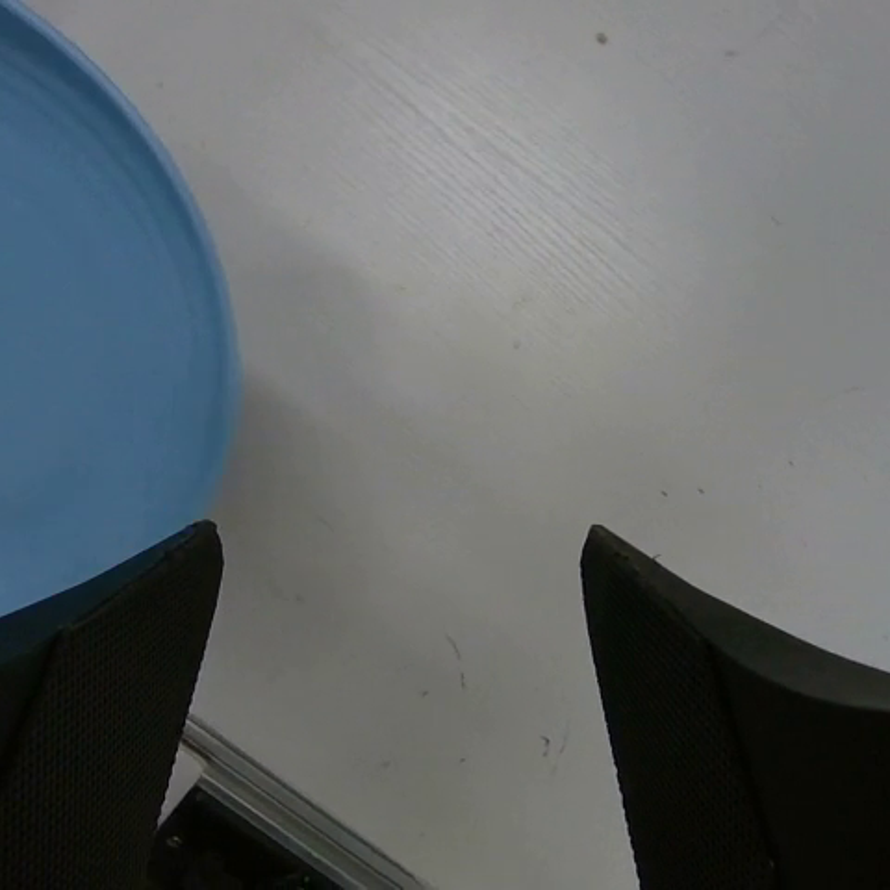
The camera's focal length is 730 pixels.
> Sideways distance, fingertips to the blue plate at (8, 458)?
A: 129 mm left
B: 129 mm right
A
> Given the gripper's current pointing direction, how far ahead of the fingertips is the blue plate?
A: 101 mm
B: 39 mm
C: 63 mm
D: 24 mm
C
